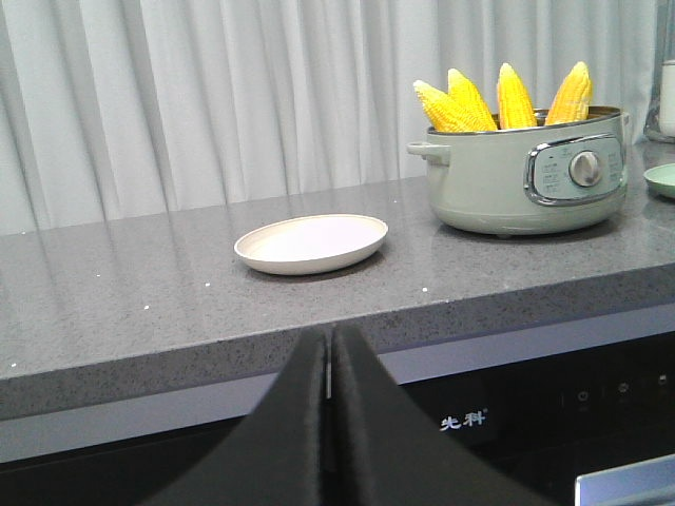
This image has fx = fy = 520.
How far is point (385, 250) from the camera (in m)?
0.669
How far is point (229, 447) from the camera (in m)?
0.072
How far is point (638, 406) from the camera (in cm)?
58.1
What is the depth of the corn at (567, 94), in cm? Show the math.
True size ~ 4.3 cm
Edge pixels: (557, 90), (588, 103)
Apparent size = sqrt((588 - 557)**2 + (103 - 90)**2) = 34 px
Distance = focal length * true size / apparent size = 520 * 4.3 / 34 = 65.8 cm
